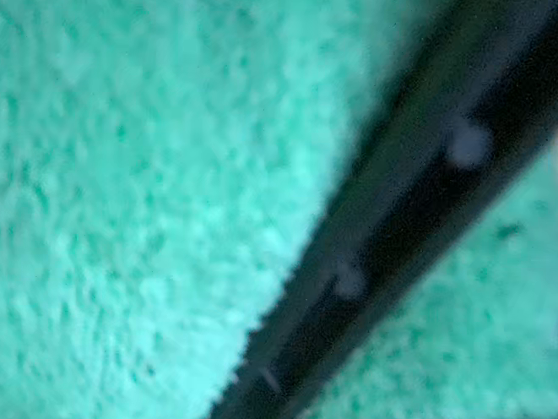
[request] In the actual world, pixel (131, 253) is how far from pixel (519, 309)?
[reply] 0.040 m
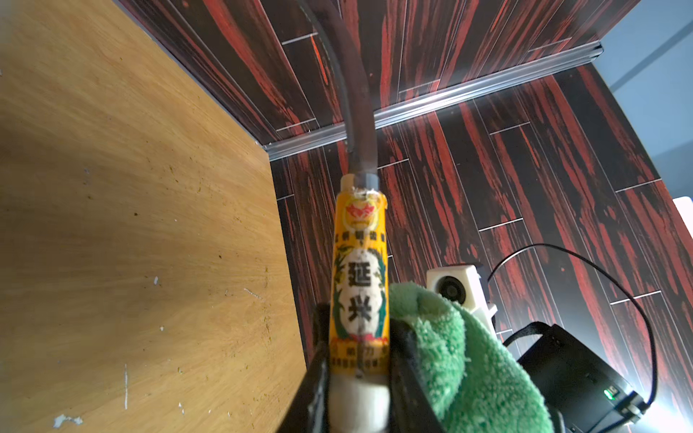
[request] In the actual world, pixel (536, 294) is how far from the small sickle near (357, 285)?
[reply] 0.680 m
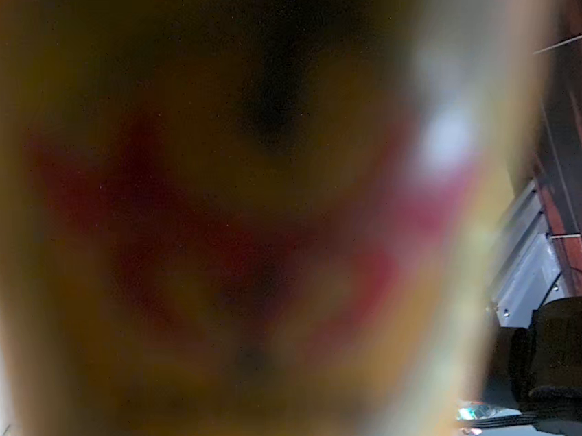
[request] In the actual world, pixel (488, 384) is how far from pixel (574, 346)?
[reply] 0.067 m
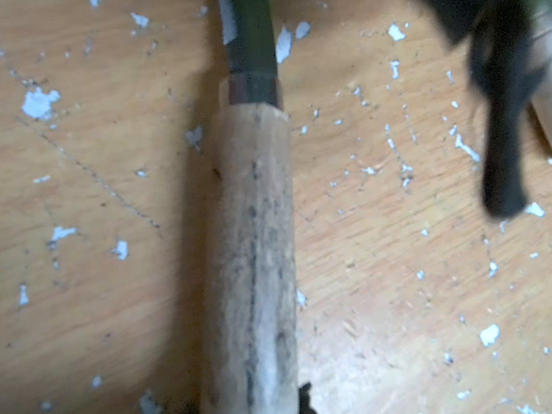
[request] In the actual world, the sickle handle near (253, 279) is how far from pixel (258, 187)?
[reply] 0.020 m
